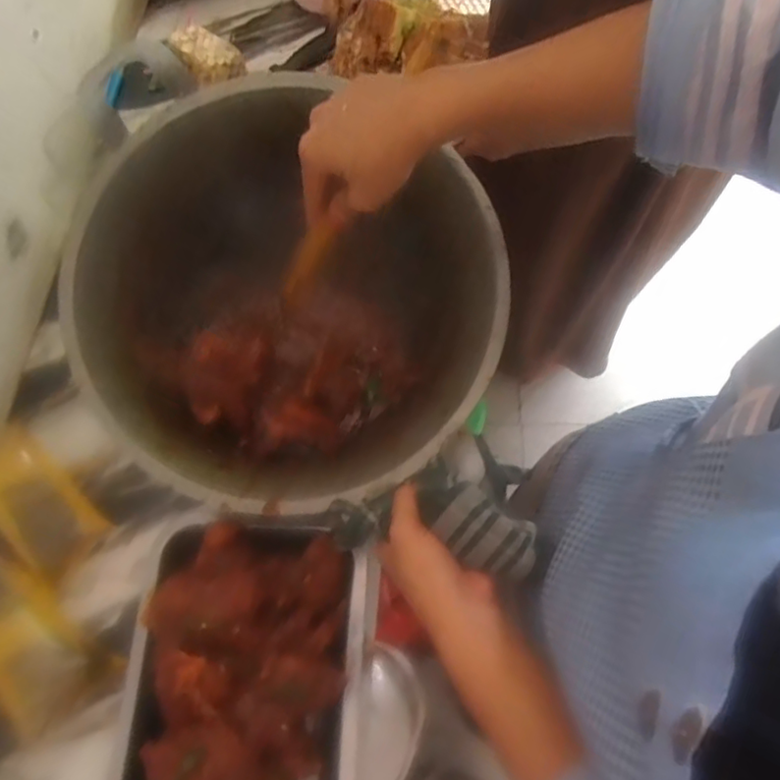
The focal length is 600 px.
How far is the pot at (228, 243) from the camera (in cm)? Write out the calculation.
Edges: (58, 294), (508, 294)
True span ≈ 38.8 cm
Span in pixels = 508 - 58 = 450 px
Depth = focal length · true span / span in pixels = 600 · 38.8 / 450 = 51.7 cm
